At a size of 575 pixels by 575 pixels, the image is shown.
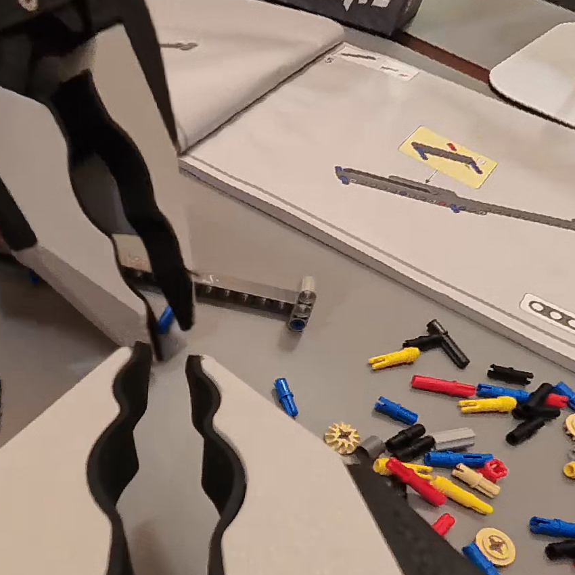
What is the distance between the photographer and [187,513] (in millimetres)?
167

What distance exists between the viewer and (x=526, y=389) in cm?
24.5

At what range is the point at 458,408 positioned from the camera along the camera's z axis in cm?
22.8

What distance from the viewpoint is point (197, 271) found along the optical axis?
0.794 ft

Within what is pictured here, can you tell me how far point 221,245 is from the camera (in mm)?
270

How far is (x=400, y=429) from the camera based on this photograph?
0.214 m

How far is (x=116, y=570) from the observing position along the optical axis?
0.215ft

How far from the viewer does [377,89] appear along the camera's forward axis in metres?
0.398
